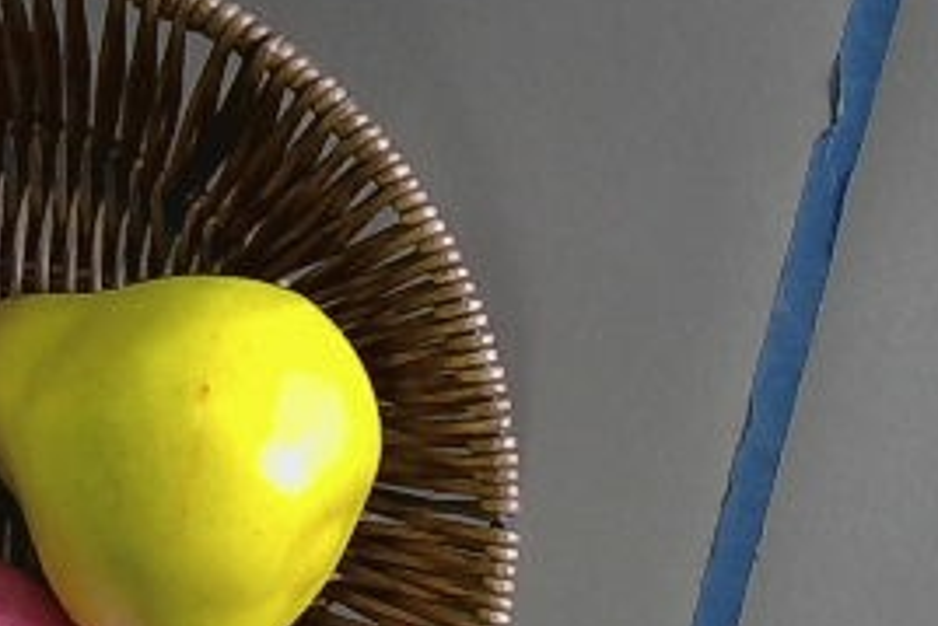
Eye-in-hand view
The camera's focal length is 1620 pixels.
Q1. Width of the yellow pear please. Answer in inches.
A1. 2.7

